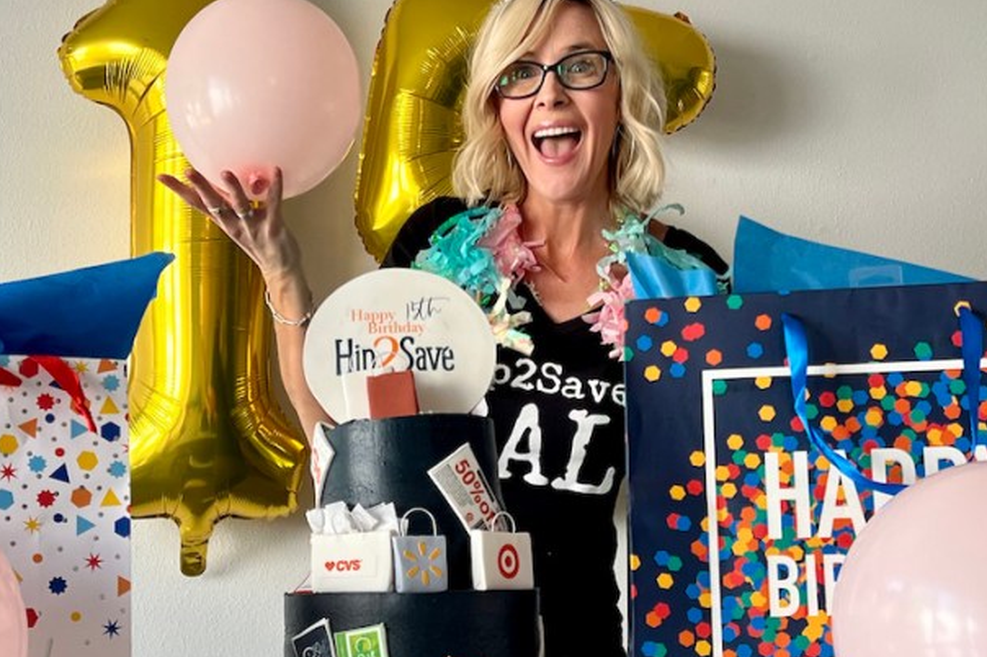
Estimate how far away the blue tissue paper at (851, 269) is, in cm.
143.8
